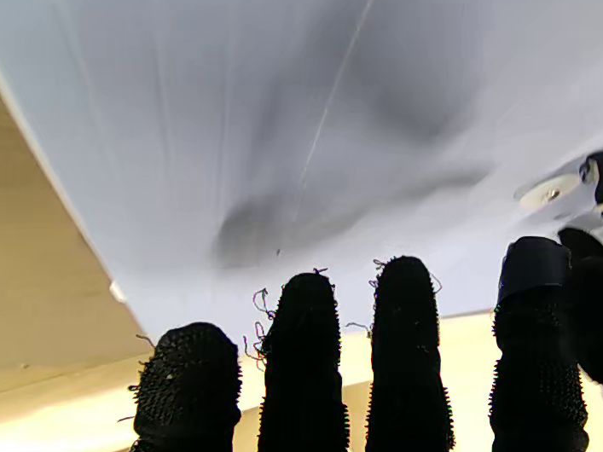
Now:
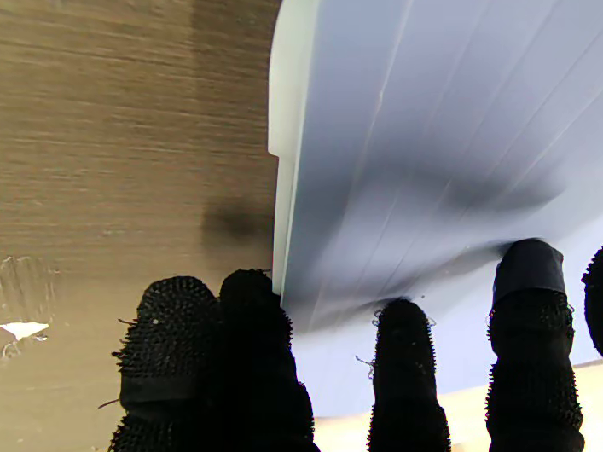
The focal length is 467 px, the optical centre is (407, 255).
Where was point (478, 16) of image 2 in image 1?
out of view
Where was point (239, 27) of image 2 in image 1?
out of view
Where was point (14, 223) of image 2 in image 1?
out of view
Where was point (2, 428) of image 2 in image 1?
out of view
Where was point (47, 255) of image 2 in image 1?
out of view
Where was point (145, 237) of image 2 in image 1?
out of view
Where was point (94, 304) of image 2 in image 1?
out of view
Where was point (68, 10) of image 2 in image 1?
out of view
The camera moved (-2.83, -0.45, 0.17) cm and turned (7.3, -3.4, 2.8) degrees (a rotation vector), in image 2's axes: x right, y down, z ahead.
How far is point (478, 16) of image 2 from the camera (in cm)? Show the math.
In image 1: out of view, so can't triangulate
Estimated depth ≈ 6.8 cm
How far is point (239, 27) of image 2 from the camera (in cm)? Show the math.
In image 1: out of view, so can't triangulate
Estimated depth ≈ 7.8 cm
